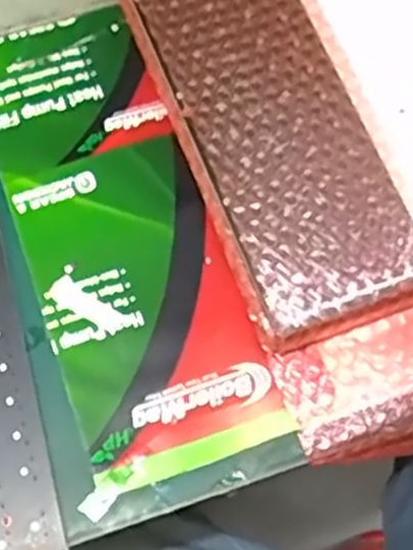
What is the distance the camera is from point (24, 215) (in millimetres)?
453

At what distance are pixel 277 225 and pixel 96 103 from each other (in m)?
0.14

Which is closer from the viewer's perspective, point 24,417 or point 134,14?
point 24,417

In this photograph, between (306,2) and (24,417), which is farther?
(306,2)

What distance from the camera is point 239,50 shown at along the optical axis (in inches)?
18.14

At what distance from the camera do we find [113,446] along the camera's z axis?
16.17 inches

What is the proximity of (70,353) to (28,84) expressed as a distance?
172mm

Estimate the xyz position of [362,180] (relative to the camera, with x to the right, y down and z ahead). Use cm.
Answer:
(8.5, -5.2, 43.3)

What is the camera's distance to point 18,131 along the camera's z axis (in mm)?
470

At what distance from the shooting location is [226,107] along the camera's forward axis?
448 millimetres

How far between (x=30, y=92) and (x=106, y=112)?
0.05 metres

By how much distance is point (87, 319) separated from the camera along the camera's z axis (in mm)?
431

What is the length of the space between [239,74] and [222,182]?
0.07 meters

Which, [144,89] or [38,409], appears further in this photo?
[144,89]

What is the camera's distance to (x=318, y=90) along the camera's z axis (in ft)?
1.49

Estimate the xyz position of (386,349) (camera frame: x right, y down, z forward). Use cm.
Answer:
(9.7, 4.0, 42.6)

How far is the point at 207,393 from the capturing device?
0.42 metres

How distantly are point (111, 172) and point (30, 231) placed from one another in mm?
59

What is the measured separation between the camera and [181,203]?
45.6 centimetres

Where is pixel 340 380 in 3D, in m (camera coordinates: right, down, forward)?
(0.072, 0.057, 0.420)

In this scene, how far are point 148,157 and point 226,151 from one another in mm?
55
